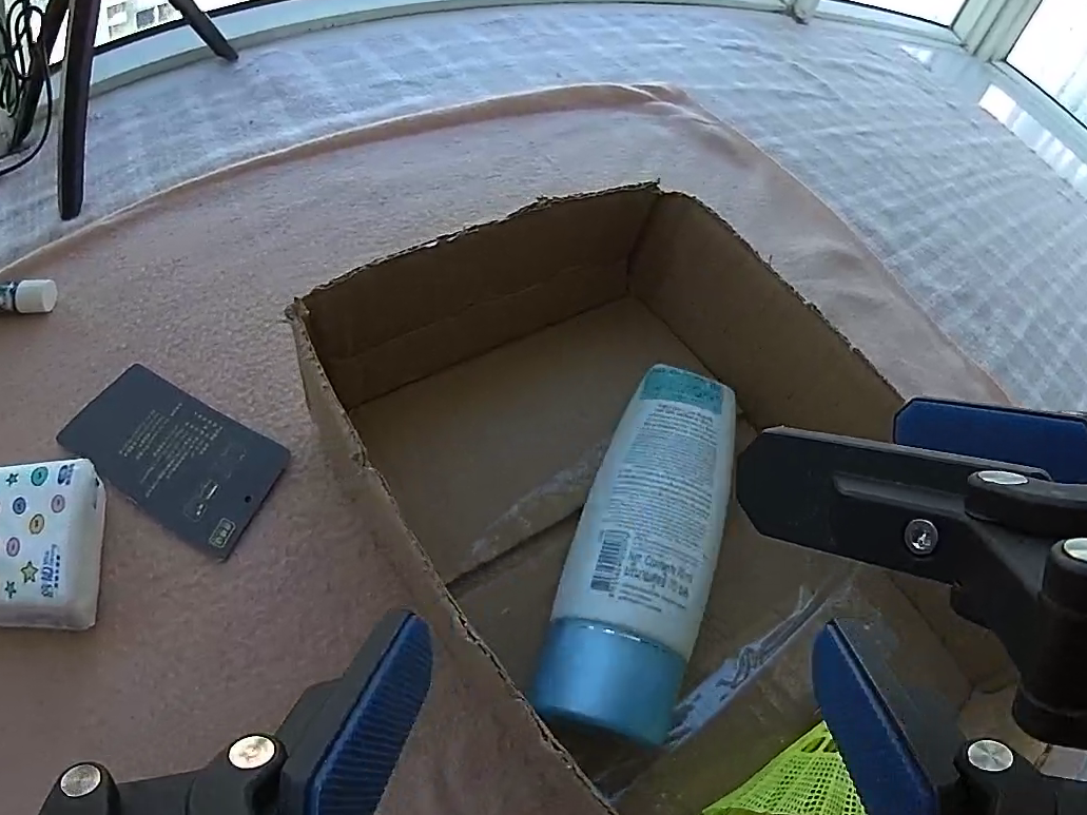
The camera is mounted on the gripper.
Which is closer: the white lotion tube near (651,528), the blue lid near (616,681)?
blue lid
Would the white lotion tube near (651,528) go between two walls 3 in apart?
Yes
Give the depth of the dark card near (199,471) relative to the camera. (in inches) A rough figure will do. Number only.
8
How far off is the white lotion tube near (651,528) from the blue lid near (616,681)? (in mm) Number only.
53
